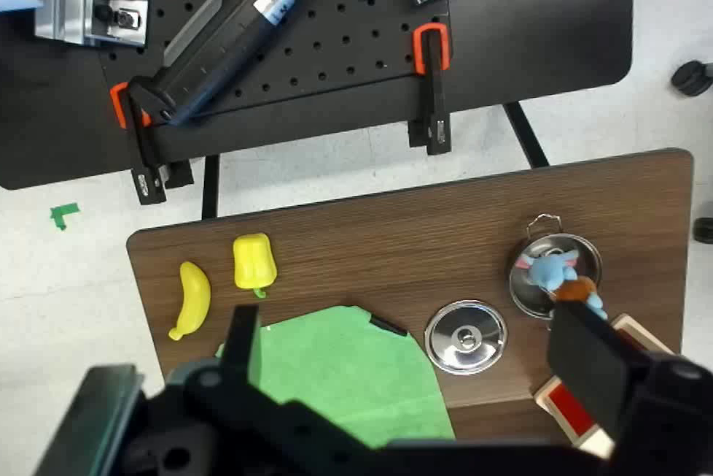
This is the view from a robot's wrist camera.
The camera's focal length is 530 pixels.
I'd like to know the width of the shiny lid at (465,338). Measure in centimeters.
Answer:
That'd be about 9.6 centimeters.
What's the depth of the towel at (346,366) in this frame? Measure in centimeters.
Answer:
The towel at (346,366) sits about 64.1 centimeters away.
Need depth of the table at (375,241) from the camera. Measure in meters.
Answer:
The table at (375,241) sits about 0.600 meters away.
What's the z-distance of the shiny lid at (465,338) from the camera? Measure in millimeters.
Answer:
Depth: 627 millimeters.
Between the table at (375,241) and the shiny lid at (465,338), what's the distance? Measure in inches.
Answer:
~6.2 inches
